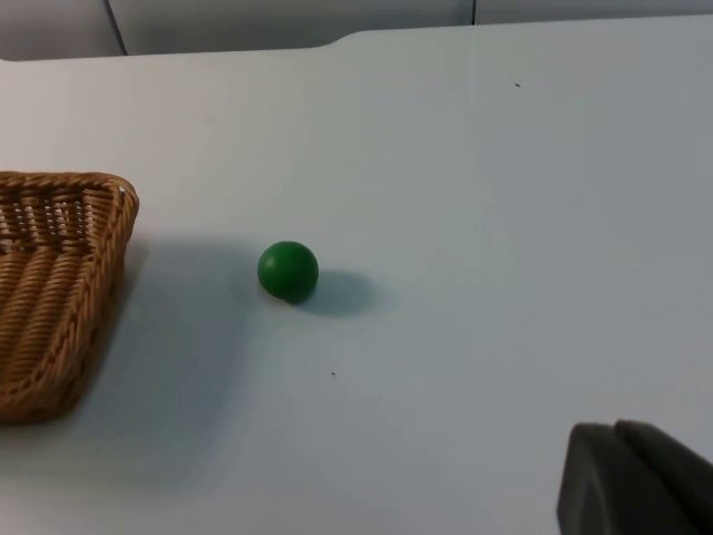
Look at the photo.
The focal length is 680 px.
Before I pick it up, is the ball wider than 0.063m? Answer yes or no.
no
